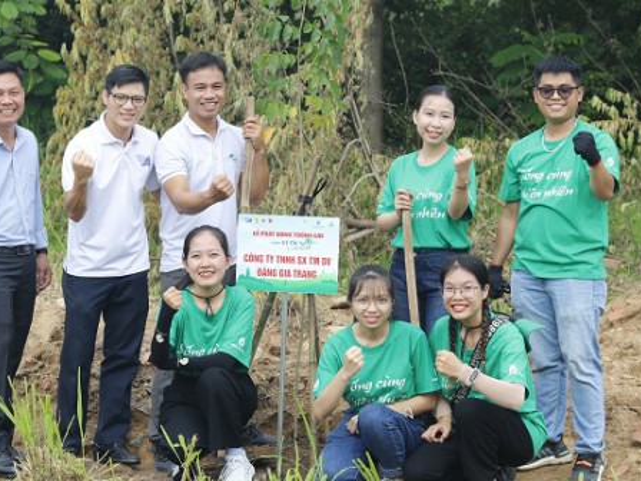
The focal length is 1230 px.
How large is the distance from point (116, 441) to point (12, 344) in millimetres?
641

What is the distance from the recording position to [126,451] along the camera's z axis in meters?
5.54

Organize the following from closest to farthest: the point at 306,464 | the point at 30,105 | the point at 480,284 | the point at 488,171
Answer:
1. the point at 480,284
2. the point at 306,464
3. the point at 488,171
4. the point at 30,105

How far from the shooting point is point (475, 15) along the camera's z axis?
14.3 meters

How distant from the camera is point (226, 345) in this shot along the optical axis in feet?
17.2

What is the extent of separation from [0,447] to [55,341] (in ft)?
5.22

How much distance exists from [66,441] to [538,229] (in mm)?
2258

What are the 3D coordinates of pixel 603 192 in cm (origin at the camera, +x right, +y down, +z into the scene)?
(114, -19, 501)

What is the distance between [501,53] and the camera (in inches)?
498

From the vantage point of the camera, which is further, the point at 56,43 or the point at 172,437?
the point at 56,43

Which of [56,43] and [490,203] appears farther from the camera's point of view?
[56,43]

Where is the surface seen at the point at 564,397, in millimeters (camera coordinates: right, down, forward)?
(1062, 682, 5403)

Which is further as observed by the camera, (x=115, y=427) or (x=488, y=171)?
(x=488, y=171)

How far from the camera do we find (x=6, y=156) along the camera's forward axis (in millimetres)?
5366

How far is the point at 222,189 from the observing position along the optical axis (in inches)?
199

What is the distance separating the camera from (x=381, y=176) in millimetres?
8765

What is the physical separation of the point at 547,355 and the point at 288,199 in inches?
88.8

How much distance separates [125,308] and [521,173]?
5.99 ft

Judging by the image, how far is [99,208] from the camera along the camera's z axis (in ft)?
17.3

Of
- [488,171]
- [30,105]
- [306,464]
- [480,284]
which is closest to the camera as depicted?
[480,284]

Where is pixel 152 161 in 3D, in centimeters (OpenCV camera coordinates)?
(-74, -35, 543)

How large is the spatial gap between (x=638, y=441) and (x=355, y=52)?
9.57 ft

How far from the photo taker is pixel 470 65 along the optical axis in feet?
46.7
